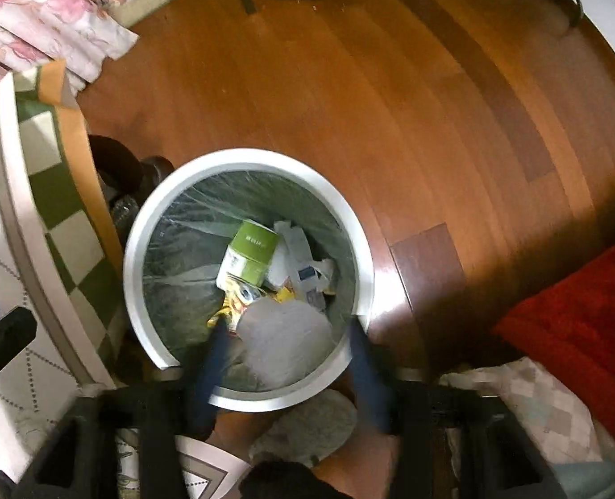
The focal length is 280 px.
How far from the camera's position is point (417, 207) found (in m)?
0.465

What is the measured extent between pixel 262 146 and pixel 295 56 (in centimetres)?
24.0

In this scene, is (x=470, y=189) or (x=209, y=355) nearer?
(x=209, y=355)

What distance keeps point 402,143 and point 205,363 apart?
0.505m

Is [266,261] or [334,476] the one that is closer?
[266,261]

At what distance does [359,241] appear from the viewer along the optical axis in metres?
0.213

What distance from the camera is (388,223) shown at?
1.545ft

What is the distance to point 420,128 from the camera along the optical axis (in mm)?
467

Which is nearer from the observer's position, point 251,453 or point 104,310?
point 104,310

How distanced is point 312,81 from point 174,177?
411 mm

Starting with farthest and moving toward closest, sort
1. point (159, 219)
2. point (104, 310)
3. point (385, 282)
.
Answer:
1. point (385, 282)
2. point (104, 310)
3. point (159, 219)

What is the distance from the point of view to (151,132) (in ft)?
1.800

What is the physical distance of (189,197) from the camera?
0.264 m

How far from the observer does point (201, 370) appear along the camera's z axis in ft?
0.244

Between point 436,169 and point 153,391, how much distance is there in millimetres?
527

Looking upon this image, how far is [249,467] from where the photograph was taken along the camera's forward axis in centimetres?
26.2

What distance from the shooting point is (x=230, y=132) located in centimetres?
51.9

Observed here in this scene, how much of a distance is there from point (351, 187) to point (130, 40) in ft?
2.882

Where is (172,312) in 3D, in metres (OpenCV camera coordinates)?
(-0.156, 0.074, 0.287)

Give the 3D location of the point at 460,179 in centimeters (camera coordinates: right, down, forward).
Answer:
(29.4, -13.2, 45.4)

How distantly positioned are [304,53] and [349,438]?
0.830m

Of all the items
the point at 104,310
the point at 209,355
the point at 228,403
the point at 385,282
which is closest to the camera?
the point at 209,355

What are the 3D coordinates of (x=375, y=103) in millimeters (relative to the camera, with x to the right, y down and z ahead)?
(139, -289, 481)
